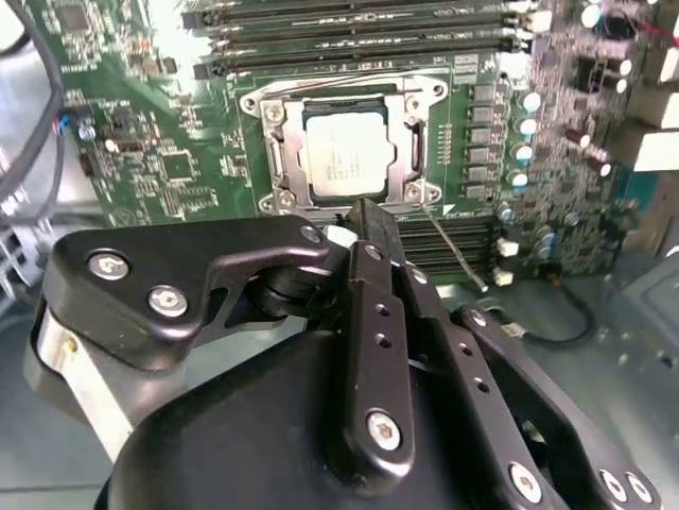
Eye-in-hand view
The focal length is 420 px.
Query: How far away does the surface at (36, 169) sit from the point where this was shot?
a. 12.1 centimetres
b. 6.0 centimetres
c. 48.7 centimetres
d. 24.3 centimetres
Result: d
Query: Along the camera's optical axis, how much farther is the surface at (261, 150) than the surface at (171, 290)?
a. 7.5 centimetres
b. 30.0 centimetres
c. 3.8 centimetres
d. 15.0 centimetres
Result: d
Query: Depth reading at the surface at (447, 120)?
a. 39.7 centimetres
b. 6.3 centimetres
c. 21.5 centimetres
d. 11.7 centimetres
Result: c
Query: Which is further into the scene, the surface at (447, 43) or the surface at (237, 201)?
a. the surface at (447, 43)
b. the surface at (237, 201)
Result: b
